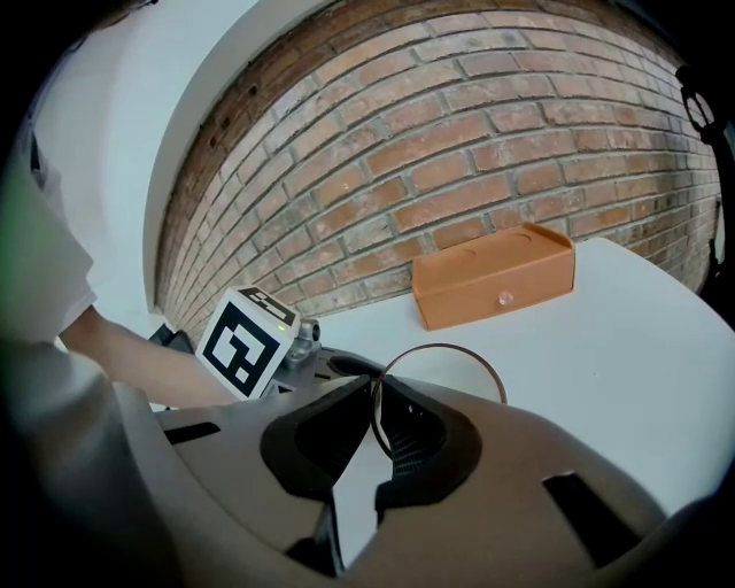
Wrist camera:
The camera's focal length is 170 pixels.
Report the depth value at the brick wall at x=459, y=149. (in cm) Leave out the unit.
Answer:
23.6
Depth of pixel x=349, y=332 from the viewer (cm)? Leave out the unit.
Answer:
37.6
I'd like the distance from the camera to pixel x=414, y=146. (in cm) Leave out the unit.
Answer:
25.1
distance from camera to pixel x=381, y=226 (cm)? Leave out the unit.
Answer:
34.2
Taking depth into account, what's the distance between pixel x=414, y=146 and the brick wall at x=459, y=149 (cm)? Leave out the unit.
Answer:
8.2
